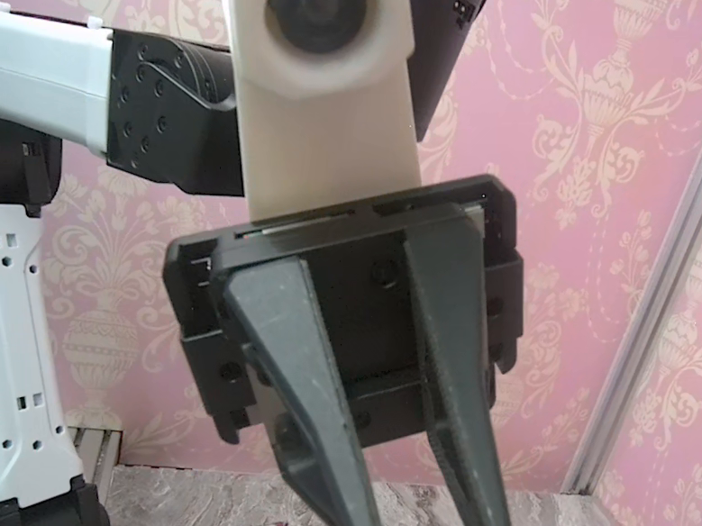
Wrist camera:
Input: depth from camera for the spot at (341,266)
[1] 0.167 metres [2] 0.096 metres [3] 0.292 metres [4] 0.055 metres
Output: 1
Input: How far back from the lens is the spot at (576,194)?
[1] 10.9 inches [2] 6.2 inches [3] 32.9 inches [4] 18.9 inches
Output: 3
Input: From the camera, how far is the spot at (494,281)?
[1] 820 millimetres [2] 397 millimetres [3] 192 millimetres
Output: 3
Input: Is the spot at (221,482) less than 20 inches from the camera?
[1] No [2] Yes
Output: 1
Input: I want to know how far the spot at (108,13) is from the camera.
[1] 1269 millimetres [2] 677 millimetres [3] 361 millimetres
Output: 2
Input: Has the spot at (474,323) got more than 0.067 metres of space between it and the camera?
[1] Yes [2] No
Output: 1
